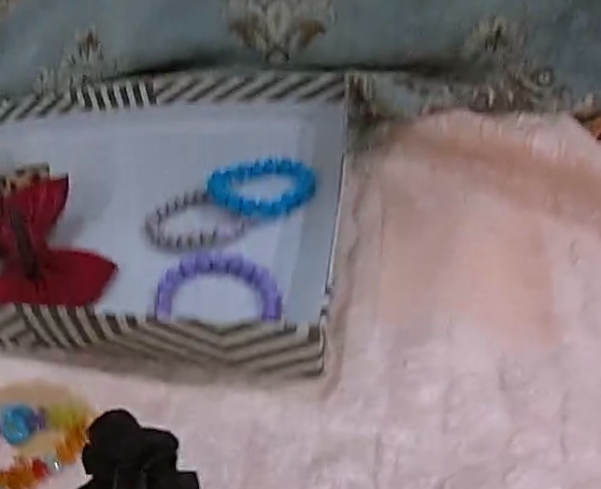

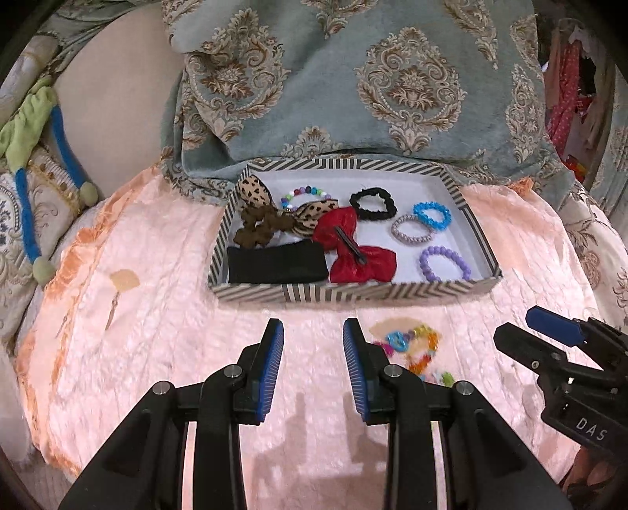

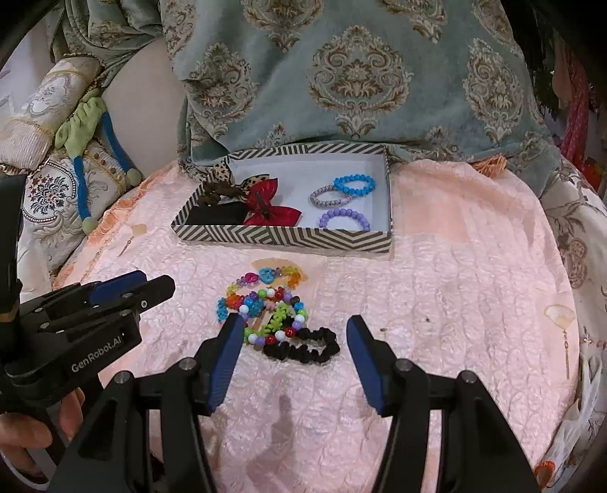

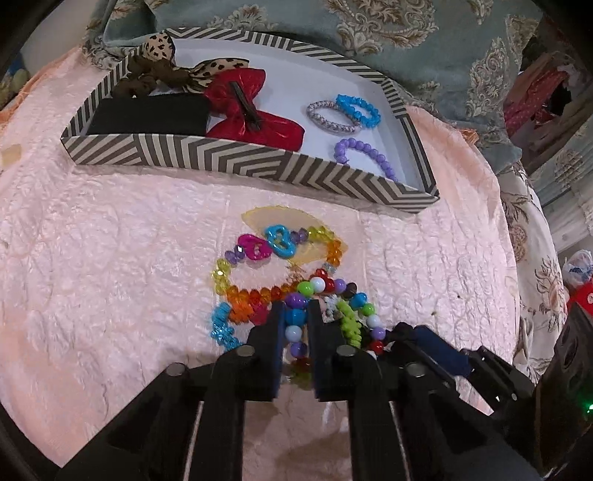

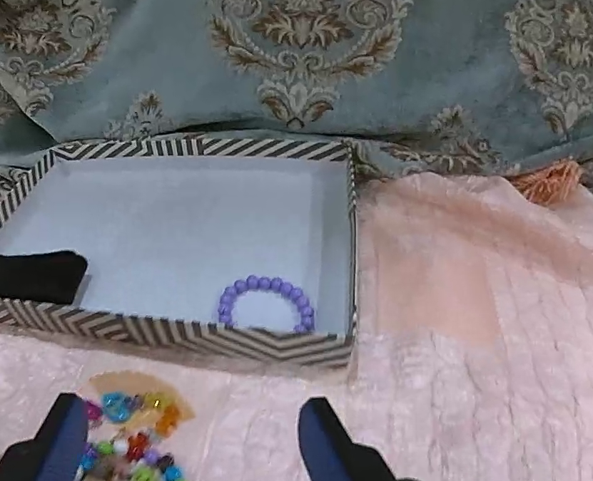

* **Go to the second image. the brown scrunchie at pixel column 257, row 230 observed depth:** 27.1 cm
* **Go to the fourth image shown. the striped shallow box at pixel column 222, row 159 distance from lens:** 13.7 cm
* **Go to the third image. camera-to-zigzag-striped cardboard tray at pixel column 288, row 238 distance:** 28.7 cm
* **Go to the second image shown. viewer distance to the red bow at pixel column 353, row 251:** 26.0 cm
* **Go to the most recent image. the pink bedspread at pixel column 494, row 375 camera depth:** 26.5 cm
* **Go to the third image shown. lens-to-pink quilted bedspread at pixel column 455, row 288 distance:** 20.5 cm
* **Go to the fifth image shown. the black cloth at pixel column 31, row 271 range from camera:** 29.9 cm
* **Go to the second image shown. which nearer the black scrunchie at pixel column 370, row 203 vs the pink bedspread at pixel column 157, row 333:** The pink bedspread
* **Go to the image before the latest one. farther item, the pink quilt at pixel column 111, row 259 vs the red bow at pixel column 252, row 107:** The red bow
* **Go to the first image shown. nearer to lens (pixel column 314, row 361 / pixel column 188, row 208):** Pixel column 314, row 361
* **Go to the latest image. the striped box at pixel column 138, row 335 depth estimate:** 26.9 cm
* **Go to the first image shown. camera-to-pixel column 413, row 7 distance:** 40.3 cm
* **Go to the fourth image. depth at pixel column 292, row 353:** 11.1 cm
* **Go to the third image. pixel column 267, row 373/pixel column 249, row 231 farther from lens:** Pixel column 249, row 231
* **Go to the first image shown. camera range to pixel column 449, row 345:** 26.4 cm
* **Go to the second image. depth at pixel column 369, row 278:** 25.4 cm
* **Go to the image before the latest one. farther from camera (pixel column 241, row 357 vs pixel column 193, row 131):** Pixel column 193, row 131
